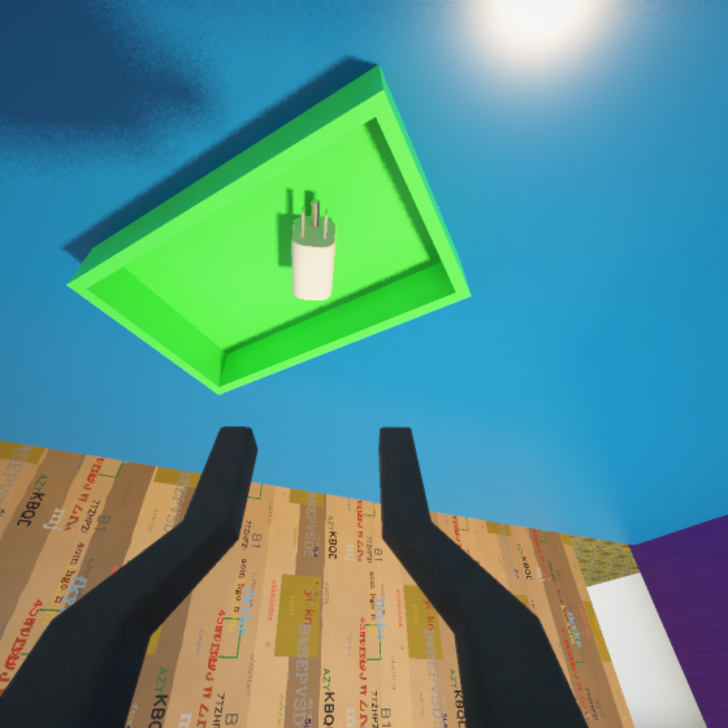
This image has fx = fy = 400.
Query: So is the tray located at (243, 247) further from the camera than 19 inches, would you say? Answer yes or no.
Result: no
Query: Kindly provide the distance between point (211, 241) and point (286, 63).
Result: Straight line: 4.4 inches.
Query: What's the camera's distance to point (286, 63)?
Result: That's 7.6 inches.
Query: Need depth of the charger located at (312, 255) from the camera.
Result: Close to 9.1 inches.
